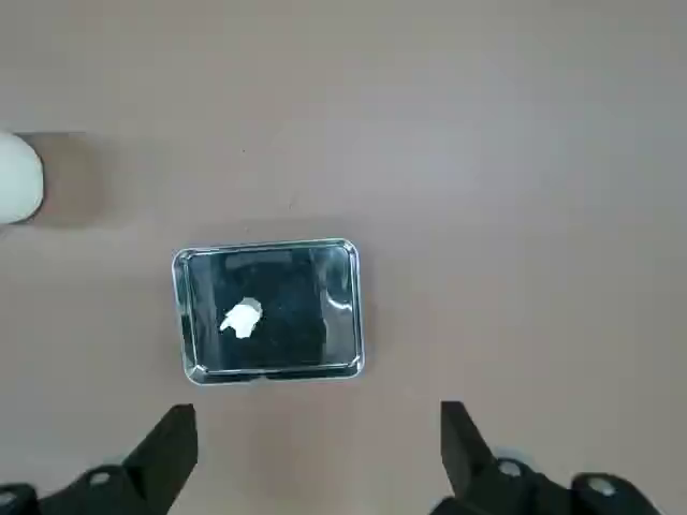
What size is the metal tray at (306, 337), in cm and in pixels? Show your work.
Actual size ≈ 26.4 cm
Opposite edges: (179, 317), (359, 307)
Apparent size = √((359 - 179)² + (317 - 307)²) = 180 px
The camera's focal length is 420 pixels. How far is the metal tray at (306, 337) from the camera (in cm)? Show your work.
Depth = focal length · actual size / apparent size = 420 · 26.4 / 180 = 61.6 cm
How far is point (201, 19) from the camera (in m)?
0.567
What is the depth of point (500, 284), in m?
0.594
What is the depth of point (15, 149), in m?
0.552
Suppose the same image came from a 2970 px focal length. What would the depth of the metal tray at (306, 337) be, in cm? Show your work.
Depth = focal length · actual size / apparent size = 2970 · 26.4 / 180 = 435.6 cm
